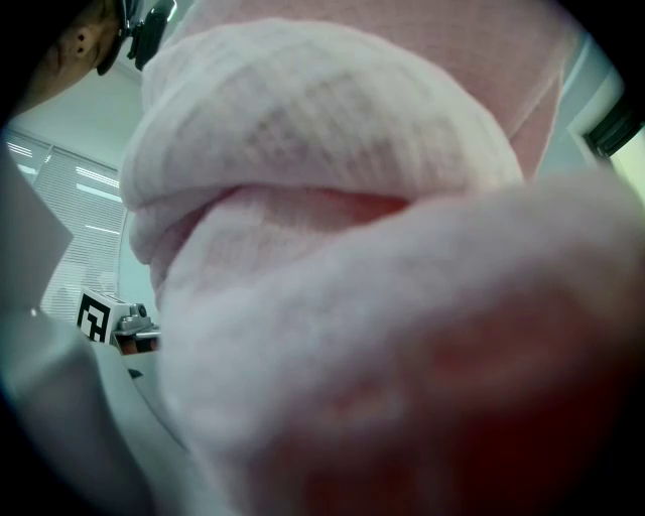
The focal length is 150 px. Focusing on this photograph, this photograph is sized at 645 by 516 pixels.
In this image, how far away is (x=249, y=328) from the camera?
79mm

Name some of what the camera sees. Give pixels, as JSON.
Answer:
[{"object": "pink garment", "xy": [323, 202]}]
